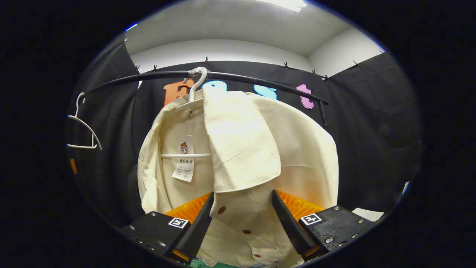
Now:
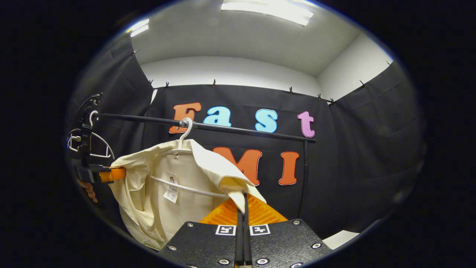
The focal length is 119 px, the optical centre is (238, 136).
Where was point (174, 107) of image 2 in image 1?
[165, 87]
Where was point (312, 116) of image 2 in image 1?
[309, 89]
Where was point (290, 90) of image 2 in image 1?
[285, 65]
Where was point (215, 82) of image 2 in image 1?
[207, 59]
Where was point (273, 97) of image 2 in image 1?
[270, 71]
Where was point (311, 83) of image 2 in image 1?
[303, 62]
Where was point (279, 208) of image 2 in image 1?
hidden
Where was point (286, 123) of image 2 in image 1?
[286, 95]
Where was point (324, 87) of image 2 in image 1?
[316, 66]
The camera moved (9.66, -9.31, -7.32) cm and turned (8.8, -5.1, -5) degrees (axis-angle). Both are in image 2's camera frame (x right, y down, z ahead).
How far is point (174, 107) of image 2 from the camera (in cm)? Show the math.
Same point in image 1: (165, 87)
Lens distortion: too large to triangulate
Estimated depth ≈ 108.4 cm
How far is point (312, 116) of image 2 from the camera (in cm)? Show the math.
Same point in image 1: (309, 89)
Lens distortion: too large to triangulate
Estimated depth ≈ 108.1 cm
